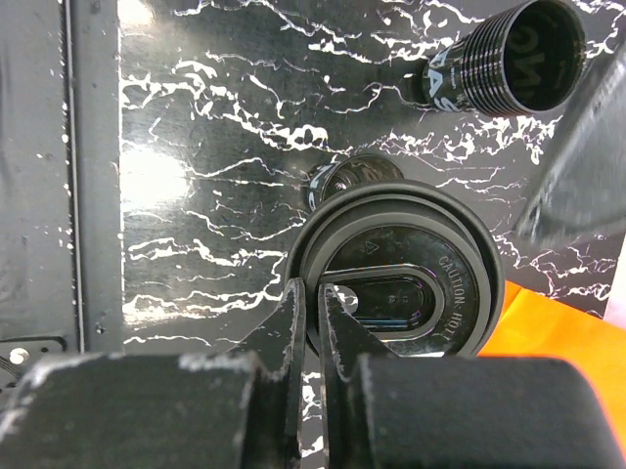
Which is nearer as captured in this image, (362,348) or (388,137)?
(362,348)

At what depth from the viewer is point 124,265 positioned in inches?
15.09

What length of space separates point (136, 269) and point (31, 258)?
0.091 metres

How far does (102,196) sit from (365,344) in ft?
1.178

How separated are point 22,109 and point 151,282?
0.190 meters

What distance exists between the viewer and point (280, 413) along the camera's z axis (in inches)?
2.70

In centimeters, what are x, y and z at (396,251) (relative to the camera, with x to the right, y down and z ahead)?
(3.0, 0.5, 14.3)

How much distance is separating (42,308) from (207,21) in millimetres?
316

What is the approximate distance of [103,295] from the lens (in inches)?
15.21

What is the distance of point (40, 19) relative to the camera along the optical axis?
1.039 feet

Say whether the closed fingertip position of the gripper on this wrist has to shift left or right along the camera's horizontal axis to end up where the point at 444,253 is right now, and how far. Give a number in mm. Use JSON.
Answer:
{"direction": "right", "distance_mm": 49}

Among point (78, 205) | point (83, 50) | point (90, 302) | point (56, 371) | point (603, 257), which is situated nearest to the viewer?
point (56, 371)

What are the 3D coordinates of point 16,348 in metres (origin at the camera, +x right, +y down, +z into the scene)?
(-0.288, 0.105, 0.362)

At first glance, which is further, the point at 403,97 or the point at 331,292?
the point at 403,97

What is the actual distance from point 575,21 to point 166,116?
0.363 meters

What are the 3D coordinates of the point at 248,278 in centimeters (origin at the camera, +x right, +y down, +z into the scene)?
(-7.5, 4.5, 42.4)

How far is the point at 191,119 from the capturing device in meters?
0.370

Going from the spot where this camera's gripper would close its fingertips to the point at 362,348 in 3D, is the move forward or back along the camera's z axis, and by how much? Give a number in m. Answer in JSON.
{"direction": "back", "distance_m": 0.066}

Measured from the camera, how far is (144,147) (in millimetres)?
364

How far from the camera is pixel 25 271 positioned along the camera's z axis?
355 mm

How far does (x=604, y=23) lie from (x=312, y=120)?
410mm

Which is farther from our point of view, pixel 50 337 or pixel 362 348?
pixel 50 337

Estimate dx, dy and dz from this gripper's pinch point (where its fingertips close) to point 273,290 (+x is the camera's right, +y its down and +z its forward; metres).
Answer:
(-0.048, 0.040, 0.287)

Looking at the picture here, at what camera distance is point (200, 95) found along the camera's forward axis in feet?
1.205

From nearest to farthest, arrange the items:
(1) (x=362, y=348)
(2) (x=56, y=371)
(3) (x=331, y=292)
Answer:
(2) (x=56, y=371) → (1) (x=362, y=348) → (3) (x=331, y=292)

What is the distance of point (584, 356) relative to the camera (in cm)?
37.9

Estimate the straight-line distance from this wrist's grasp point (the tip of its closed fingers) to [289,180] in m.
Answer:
0.277
